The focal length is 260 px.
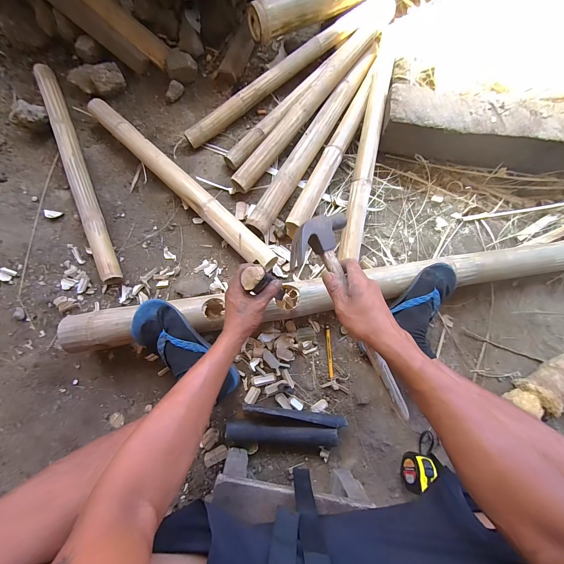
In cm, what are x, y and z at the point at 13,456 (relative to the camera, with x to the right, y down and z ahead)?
(-55.8, 36.2, 54.4)

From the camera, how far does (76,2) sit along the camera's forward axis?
27.84 inches

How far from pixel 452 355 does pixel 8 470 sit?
3.378ft

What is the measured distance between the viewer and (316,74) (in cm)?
71.1

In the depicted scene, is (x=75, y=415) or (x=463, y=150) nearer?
(x=75, y=415)

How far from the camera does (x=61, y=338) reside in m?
0.514

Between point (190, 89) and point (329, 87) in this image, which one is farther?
point (190, 89)

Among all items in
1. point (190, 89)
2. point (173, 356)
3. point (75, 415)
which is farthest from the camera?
point (190, 89)

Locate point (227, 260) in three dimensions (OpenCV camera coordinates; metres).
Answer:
(-0.133, -0.052, 0.635)

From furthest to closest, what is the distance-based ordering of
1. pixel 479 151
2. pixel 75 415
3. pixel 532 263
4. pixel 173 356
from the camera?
pixel 479 151, pixel 532 263, pixel 75 415, pixel 173 356

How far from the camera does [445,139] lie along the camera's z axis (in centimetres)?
66.4

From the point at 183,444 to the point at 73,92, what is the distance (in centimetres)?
100.5

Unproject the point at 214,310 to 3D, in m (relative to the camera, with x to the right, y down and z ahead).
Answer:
(-0.154, 0.066, 0.597)

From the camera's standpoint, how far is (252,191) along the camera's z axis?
0.693 metres

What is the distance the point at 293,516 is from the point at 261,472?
249 mm

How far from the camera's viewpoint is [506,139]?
64.8 cm

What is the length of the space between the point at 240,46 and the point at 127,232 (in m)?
0.639

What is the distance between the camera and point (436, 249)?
702 millimetres

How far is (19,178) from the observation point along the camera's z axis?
72.1 cm

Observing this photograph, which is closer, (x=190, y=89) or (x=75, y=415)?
(x=75, y=415)

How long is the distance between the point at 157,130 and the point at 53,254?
0.439 metres

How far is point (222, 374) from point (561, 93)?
3.590 ft

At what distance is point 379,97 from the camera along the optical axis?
2.209 ft
